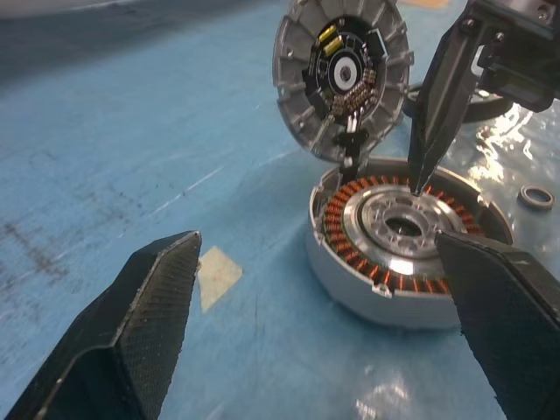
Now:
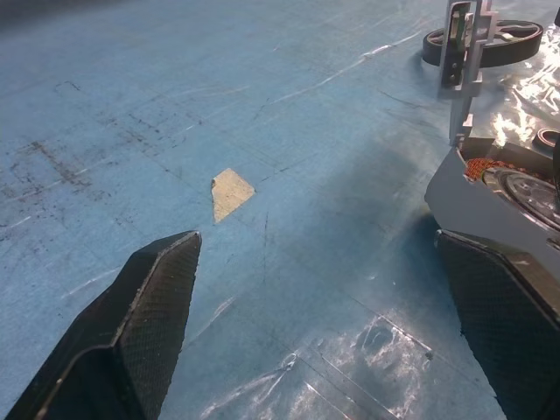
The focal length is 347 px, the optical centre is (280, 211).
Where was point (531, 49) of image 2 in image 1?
[504, 106]
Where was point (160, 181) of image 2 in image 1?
hidden
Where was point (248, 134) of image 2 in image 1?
[234, 205]
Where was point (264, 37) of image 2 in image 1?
[246, 93]
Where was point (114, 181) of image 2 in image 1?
[93, 267]
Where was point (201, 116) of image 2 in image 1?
[184, 186]
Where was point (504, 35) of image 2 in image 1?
[480, 92]
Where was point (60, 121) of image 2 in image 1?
[36, 197]
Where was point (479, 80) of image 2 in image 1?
moved
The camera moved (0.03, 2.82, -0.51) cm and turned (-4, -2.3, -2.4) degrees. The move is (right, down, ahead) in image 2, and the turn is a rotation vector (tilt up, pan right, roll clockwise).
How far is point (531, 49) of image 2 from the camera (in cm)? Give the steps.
Same point in image 1: (504, 106)
Lens distortion: small
With the camera's turn undone = (504, 106) rotated by (4, 2.3, 2.4) degrees = (535, 86)
Parallax in y = 86 - 49 = 37 px
Pixels from centre = 86 - 211 = -125 px
Depth = (focal length * move down - pixels from centre * move ahead) / parallax = (347 * 2.82 - (-125) * (-0.51)) / 37 = (978.54 - 63.75) / 37 = 914.79 / 37 = 24.7 cm
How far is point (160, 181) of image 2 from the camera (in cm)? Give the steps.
Same point in image 1: hidden, so can't triangulate
Depth ~ 18.2 cm
